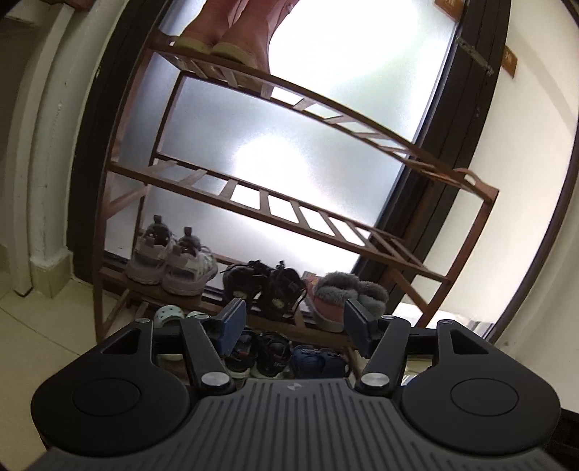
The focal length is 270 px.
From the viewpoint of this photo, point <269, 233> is 71.9 cm away.
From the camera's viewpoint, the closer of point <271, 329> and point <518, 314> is point <271, 329>.
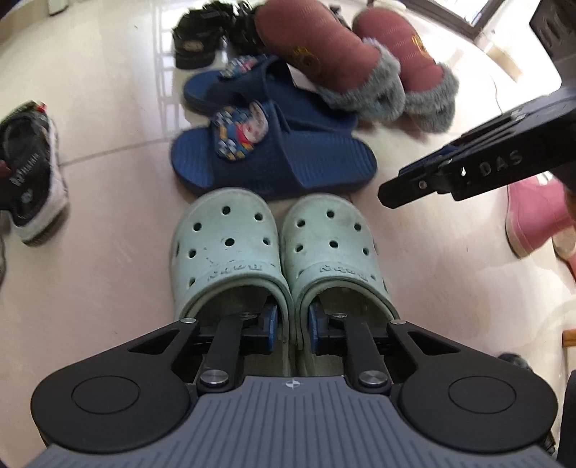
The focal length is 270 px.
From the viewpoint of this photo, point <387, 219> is 27.4 cm away.
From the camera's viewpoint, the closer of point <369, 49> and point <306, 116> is point <369, 49>.
